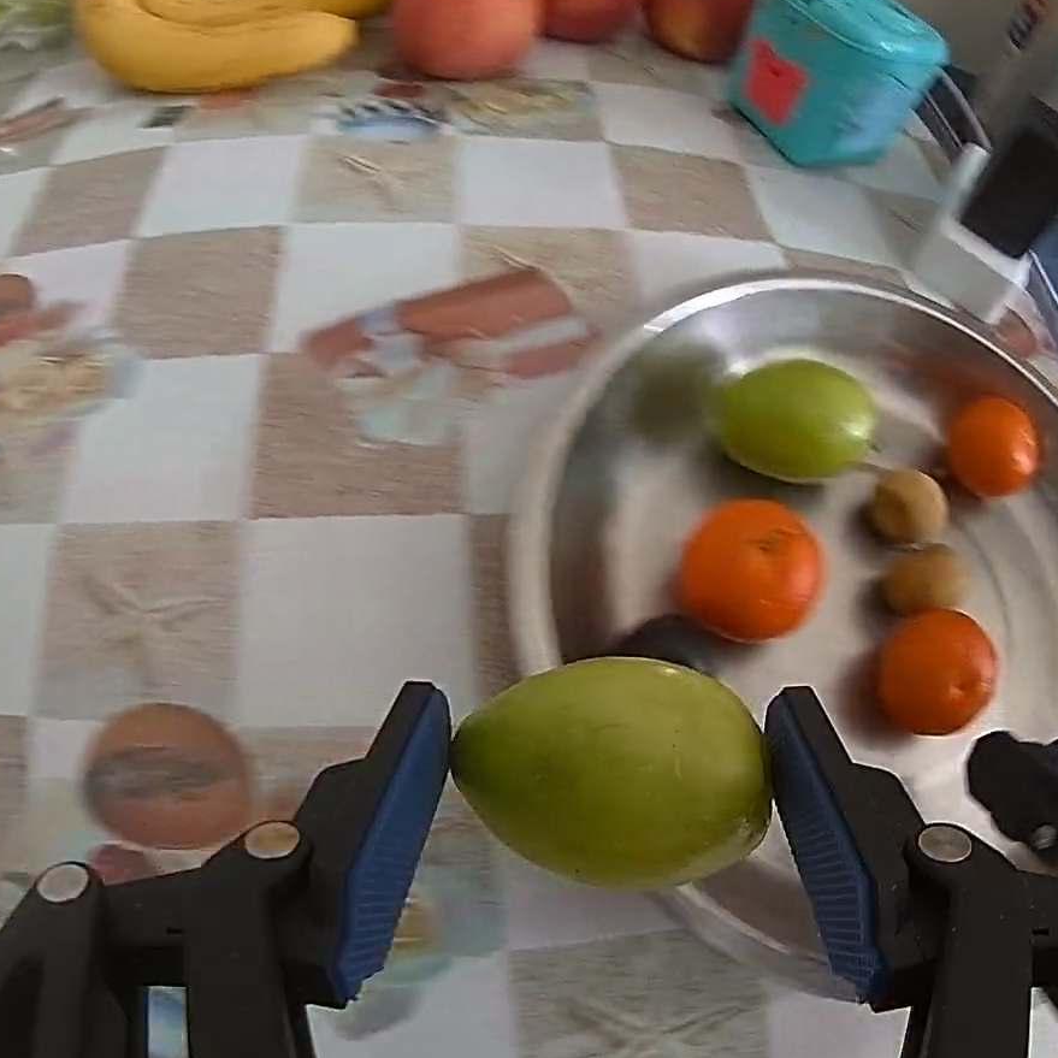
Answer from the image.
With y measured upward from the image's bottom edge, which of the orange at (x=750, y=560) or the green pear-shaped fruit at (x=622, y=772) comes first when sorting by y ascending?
the green pear-shaped fruit
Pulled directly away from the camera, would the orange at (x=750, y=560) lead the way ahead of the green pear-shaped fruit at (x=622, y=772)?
yes
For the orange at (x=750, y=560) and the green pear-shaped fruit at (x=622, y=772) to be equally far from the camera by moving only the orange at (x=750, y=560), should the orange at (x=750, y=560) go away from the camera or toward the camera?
toward the camera
